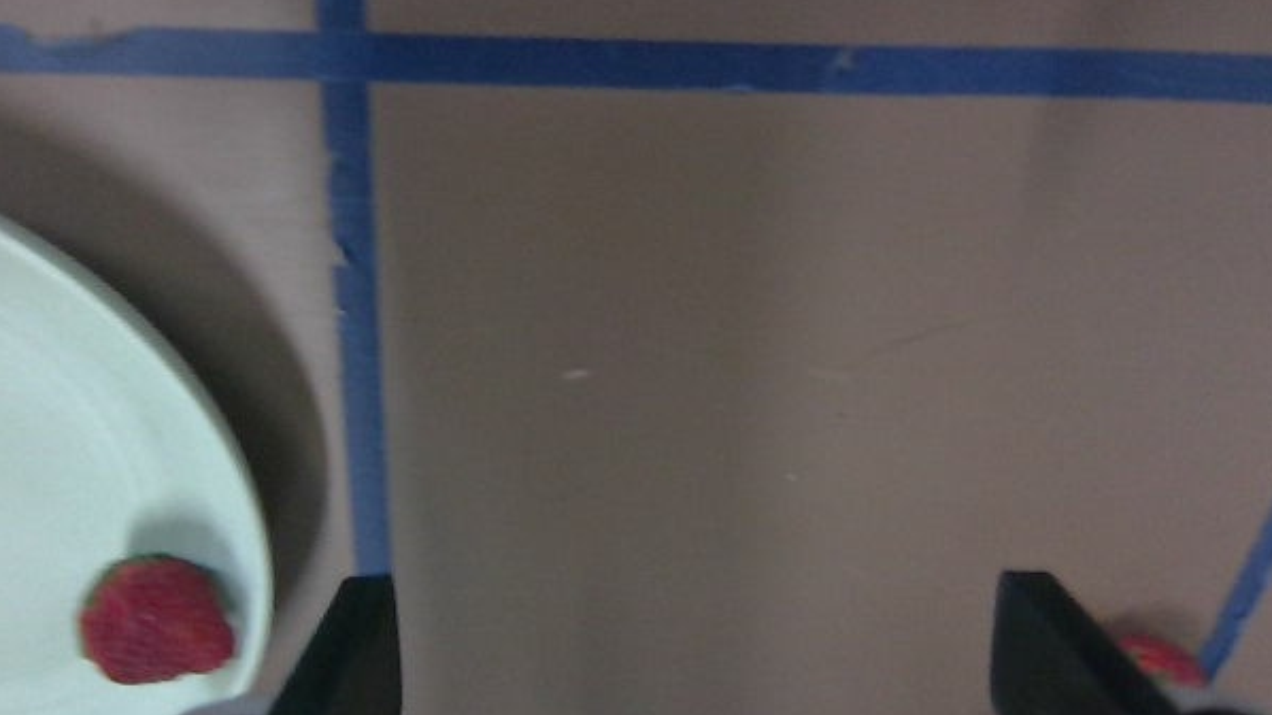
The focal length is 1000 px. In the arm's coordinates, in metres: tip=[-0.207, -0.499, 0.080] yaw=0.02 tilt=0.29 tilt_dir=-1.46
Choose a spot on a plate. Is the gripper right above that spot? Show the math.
Plate: pixel (77, 447)
Spot straight below the gripper: (665, 357)
Offset right in the image ≈ -0.138 m
Offset up in the image ≈ -0.016 m
Image right, in the arm's axes = (cos(yaw), sin(yaw)) = (cos(0.02), sin(0.02)) = (1.000, 0.020)
Image up, in the arm's axes = (-sin(yaw), cos(yaw)) = (-0.020, 1.000)
Move = offset right × image right + offset up × image up = -0.138 × (1.000, 0.020) + (-0.016) × (-0.020, 1.000) = (-0.138, -0.019) m
New position = tip + move = (-0.207, -0.499) + (-0.138, -0.019) = (-0.345, -0.518) m
Distance to move = √((-0.138)² + (-0.019)²) = 0.139 m
Lined up (within 0.02 m)? 0.139 ≥ 0.02, so no
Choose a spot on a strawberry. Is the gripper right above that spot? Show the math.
Strawberry: pixel (152, 622)
Spot straight below the gripper: (665, 357)
Offset right in the image ≈ -0.123 m
Offset up in the image ≈ -0.054 m
Image right, in the arm's axes = (cos(yaw), sin(yaw)) = (cos(0.02), sin(0.02)) = (1.000, 0.020)
Image up, in the arm's axes = (-sin(yaw), cos(yaw)) = (-0.020, 1.000)
Move = offset right × image right + offset up × image up = -0.123 × (1.000, 0.020) + (-0.054) × (-0.020, 1.000) = (-0.122, -0.056) m
New position = tip + move = (-0.207, -0.499) + (-0.122, -0.056) = (-0.329, -0.555) m
Distance to move = √((-0.122)² + (-0.056)²) = 0.134 m
Lined up (within 0.02 m)? 0.134 ≥ 0.02, so no
